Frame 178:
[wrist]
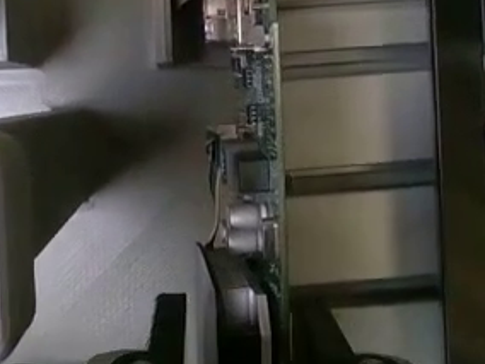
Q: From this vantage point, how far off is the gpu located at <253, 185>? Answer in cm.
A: 15.0
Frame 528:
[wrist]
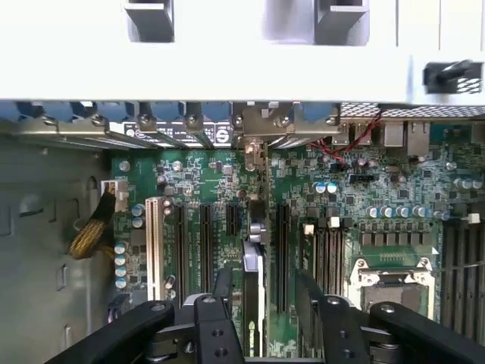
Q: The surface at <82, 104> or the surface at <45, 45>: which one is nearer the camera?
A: surface at <45, 45>
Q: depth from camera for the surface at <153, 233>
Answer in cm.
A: 23.1
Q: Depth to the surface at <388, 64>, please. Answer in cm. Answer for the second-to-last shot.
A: 22.6
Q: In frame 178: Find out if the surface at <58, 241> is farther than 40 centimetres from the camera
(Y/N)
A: N.
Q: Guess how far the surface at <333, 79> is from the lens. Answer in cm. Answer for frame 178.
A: 22.5
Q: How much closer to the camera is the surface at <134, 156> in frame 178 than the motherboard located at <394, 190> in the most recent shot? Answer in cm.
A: 3.3
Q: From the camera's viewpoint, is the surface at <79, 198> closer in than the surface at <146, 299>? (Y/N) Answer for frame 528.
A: Y.
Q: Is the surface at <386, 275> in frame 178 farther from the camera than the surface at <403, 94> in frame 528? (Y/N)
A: Y.
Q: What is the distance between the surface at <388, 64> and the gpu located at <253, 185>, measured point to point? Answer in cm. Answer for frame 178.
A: 9.7
